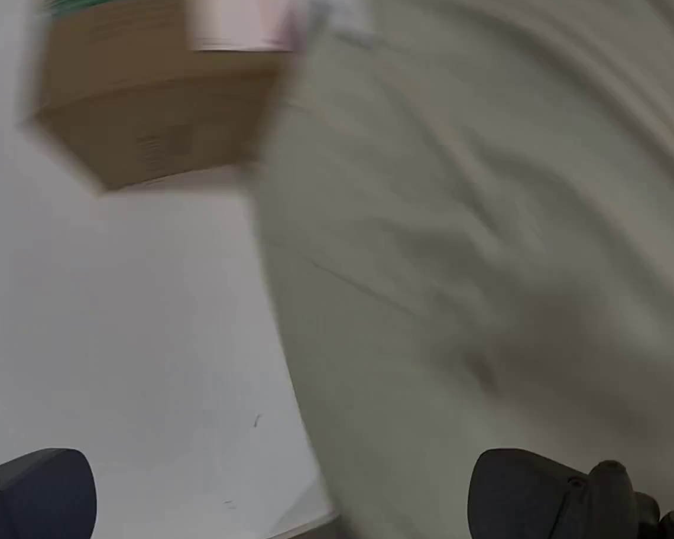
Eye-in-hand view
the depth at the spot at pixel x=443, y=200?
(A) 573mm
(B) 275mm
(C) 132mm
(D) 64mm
(B)
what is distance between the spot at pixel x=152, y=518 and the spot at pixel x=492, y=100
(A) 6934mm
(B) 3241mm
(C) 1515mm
(C)
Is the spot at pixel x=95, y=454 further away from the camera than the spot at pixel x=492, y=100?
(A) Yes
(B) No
(A)
